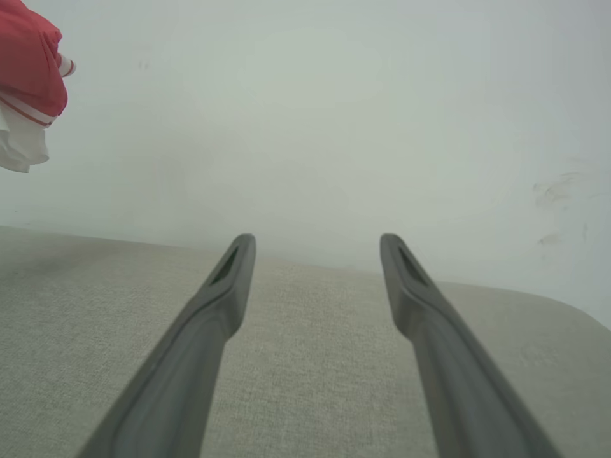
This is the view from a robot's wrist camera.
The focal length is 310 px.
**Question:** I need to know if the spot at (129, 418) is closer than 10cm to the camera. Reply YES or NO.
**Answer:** YES

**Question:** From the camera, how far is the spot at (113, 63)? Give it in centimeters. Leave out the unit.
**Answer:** 54.3

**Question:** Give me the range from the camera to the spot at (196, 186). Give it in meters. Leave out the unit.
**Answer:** 0.605

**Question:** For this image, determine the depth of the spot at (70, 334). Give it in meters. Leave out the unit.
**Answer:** 0.274

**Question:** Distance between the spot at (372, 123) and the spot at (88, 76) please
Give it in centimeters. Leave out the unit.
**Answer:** 51.7

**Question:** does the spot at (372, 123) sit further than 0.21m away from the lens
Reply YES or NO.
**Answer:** YES

